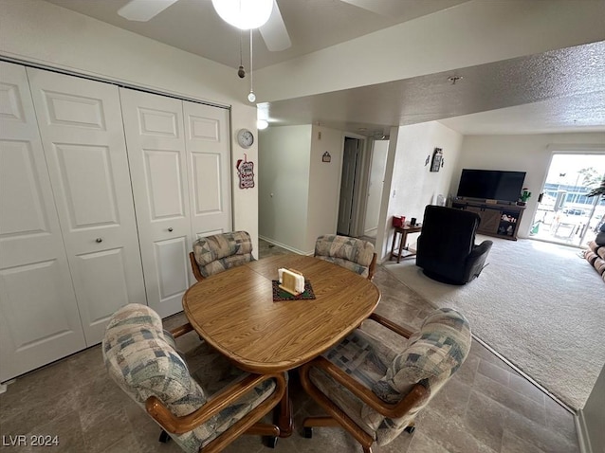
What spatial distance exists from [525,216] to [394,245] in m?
4.25

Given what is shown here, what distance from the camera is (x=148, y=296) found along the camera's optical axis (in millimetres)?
2174

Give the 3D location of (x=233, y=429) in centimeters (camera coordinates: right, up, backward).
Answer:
(-31, -92, -105)

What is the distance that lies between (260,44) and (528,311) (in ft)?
12.9

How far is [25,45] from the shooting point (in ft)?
4.53

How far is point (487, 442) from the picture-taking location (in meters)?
1.36

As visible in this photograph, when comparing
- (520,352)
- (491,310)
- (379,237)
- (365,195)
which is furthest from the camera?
(365,195)

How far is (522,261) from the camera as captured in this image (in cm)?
425

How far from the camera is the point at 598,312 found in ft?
9.00

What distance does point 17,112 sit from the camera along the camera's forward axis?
4.64 ft

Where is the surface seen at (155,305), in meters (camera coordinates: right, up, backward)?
(-1.42, -0.76, -2.23)

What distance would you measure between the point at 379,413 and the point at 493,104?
2.50 metres

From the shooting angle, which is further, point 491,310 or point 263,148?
point 263,148

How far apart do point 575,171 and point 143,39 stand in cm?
809

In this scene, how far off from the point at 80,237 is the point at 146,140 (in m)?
0.90

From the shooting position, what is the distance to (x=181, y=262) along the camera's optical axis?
2.36m

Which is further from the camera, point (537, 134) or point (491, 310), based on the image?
point (537, 134)

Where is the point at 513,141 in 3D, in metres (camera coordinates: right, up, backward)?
(5.18, 2.09, -5.68)

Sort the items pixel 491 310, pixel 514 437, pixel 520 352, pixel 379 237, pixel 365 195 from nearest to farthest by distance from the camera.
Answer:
pixel 514 437 → pixel 520 352 → pixel 491 310 → pixel 379 237 → pixel 365 195

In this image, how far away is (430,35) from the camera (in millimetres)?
1350

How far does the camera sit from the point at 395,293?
2.97 metres

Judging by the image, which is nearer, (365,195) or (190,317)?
(190,317)

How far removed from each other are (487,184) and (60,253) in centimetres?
782
